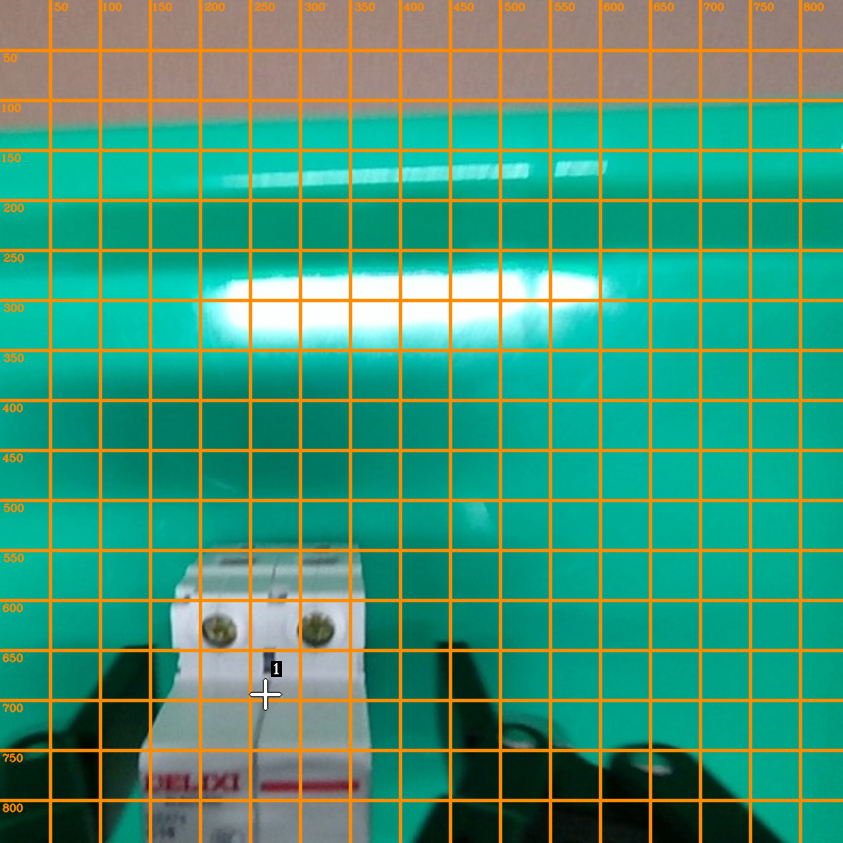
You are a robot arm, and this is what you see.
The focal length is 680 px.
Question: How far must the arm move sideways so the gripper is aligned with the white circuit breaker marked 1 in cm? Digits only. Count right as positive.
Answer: -0.3

